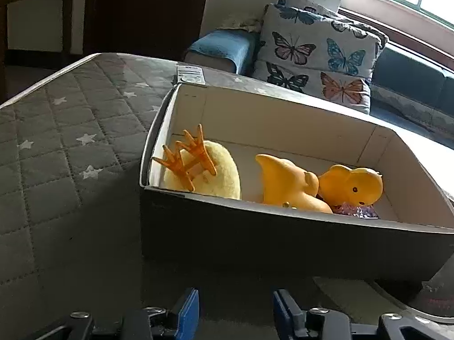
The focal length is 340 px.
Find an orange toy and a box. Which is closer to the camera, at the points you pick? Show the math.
Orange toy: at (360, 186), depth: about 27.1 cm
Box: at (418, 231), depth: about 23.1 cm
Depths: 23.1 < 27.1
Closer to the camera: box
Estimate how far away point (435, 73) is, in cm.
156.3
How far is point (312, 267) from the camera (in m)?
0.257
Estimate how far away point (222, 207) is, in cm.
20.6
